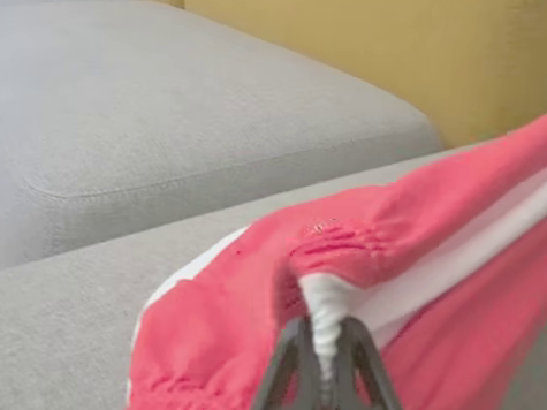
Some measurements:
What distance separates the spot at (401, 32) from the spot at (480, 113)?
A) 19 cm B) 32 cm C) 11 cm D) 6 cm
A)
Is the gap between the camera and the spot at (401, 32) smaller than 40 cm?
A) Yes B) No
B)
How do the spot at (206, 314) and the spot at (33, 225) compare, which is closer to the camera?
A) the spot at (33, 225) B) the spot at (206, 314)
B)
Need to know the nearer one: the spot at (480, 113) or the spot at (180, 176).
A) the spot at (480, 113) B) the spot at (180, 176)
B)
dist the spot at (220, 217) to the spot at (33, 225)?
A) 24 cm B) 15 cm
A)
At what distance from the camera does the spot at (220, 217) appear?
A) 10 cm B) 27 cm C) 16 cm D) 45 cm
D)
